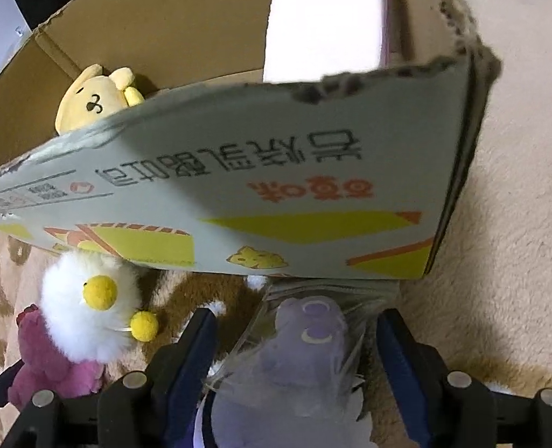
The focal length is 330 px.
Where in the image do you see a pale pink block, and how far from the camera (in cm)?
(326, 24), 12.1 cm

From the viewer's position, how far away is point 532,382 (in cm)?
10.1

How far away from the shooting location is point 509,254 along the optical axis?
12.3 cm

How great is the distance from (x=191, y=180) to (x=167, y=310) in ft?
0.419

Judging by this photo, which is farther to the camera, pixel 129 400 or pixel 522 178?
pixel 522 178

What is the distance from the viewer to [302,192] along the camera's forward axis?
0.217 feet

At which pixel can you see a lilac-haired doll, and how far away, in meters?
(293, 433), 0.092 meters

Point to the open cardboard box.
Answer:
(245,196)

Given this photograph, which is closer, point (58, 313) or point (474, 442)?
point (474, 442)

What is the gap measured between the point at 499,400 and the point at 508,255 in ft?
0.272

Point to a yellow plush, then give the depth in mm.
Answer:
(97, 102), 182 mm

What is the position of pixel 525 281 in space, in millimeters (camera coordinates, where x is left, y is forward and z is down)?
(-111, 116, 25)

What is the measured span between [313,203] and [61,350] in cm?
16.1

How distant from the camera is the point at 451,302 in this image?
0.416ft

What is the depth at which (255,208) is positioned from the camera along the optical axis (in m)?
0.075

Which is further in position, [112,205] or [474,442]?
[112,205]

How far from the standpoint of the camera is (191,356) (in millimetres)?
89

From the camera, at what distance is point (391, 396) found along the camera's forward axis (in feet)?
0.402

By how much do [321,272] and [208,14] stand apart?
0.527 feet

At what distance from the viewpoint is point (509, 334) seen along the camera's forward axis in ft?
0.368

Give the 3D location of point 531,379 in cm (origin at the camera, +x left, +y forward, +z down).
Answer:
(-11.1, 10.1, 6.8)
